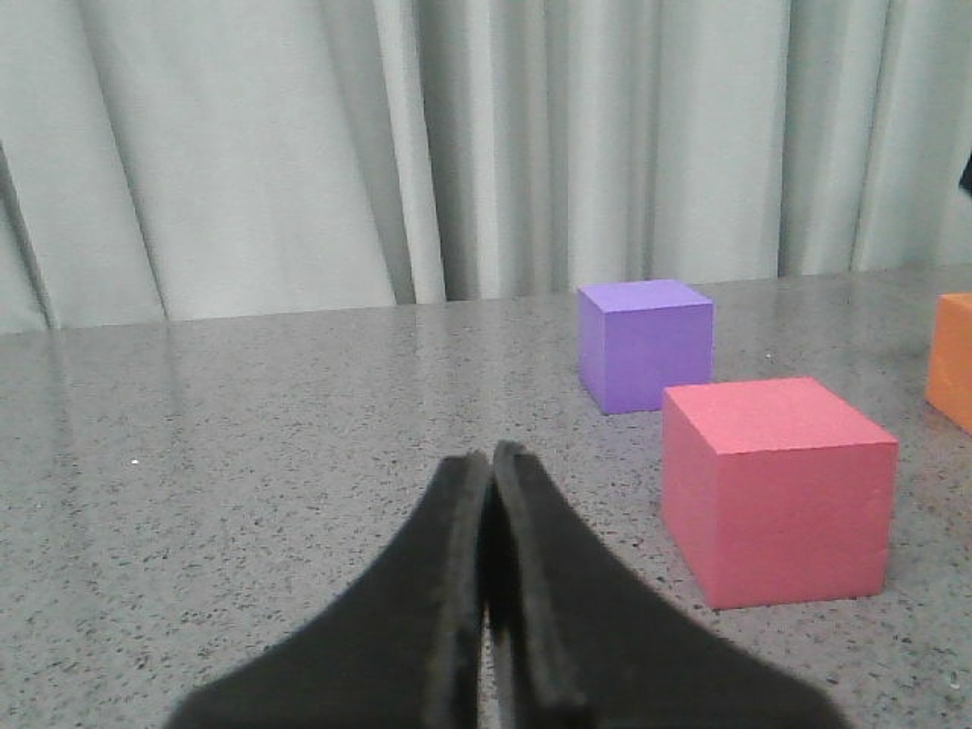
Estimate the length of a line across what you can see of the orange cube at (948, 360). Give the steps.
Real span: about 6.4 cm
Opposite edges: (948, 293), (948, 416)
Span in pixels = 416 - 293 = 123 px
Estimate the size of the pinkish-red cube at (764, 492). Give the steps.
Real span: about 8.3 cm
Opposite edges: (663, 499), (892, 484)
Span in pixels = sqrt((892 - 663)^2 + (499 - 484)^2) = 229 px
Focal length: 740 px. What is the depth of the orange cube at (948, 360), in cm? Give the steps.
Distance from the camera = focal length * real span / span in pixels = 740 * 6.4 / 123 = 38.5 cm
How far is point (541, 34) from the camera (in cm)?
63.1
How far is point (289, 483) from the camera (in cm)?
35.6
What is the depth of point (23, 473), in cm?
38.5
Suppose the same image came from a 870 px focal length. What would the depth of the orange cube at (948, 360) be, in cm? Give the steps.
Distance from the camera = focal length * real span / span in pixels = 870 * 6.4 / 123 = 45.3 cm
